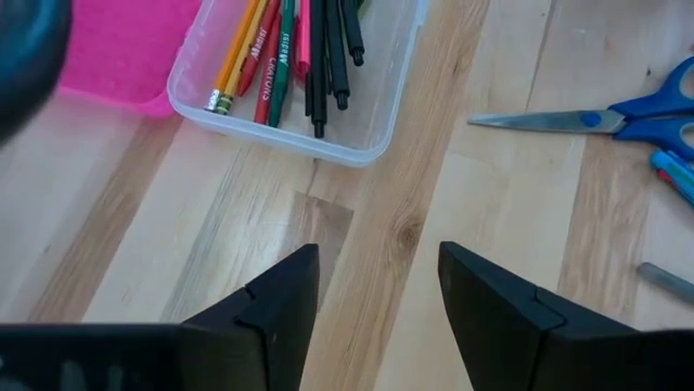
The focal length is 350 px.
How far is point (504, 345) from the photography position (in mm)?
69

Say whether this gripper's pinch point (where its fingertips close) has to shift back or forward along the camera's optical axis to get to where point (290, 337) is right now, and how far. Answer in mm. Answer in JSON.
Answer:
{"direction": "back", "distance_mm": 36}

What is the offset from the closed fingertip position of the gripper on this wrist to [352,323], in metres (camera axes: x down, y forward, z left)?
(0.053, 0.096, 0.008)

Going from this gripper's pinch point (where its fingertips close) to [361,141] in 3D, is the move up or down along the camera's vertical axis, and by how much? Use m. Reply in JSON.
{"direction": "up", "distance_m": 0.057}

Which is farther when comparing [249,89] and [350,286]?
[249,89]

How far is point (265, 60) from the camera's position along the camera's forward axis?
0.783 ft

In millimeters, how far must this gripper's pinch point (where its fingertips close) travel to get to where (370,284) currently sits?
106

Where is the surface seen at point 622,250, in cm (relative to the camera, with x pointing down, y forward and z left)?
(3.2, 21.6, -17.0)

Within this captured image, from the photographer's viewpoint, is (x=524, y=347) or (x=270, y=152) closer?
(x=524, y=347)

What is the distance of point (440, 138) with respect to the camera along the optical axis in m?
0.23

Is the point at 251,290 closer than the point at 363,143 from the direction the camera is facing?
Yes

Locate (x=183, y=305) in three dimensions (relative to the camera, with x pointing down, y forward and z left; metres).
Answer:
(0.063, 0.207, 0.098)

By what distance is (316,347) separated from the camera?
202 mm

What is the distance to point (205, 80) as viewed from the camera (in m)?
0.23

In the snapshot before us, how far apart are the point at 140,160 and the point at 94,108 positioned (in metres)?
0.05

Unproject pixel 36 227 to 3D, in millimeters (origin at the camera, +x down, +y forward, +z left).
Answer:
(18, 218, 197)

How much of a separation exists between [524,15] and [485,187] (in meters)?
0.14

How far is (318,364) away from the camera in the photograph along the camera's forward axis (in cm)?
20.0

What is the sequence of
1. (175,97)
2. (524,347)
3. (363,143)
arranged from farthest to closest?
1. (363,143)
2. (175,97)
3. (524,347)

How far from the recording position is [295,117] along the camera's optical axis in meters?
0.23

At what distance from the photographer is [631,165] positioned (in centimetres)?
23.0

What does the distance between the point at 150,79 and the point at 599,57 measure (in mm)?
318

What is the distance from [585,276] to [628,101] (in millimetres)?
123

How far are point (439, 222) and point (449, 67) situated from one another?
0.11 m

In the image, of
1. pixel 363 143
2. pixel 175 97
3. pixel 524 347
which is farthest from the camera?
pixel 363 143

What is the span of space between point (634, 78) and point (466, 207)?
0.519 feet

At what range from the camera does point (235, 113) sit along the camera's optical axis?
0.23m
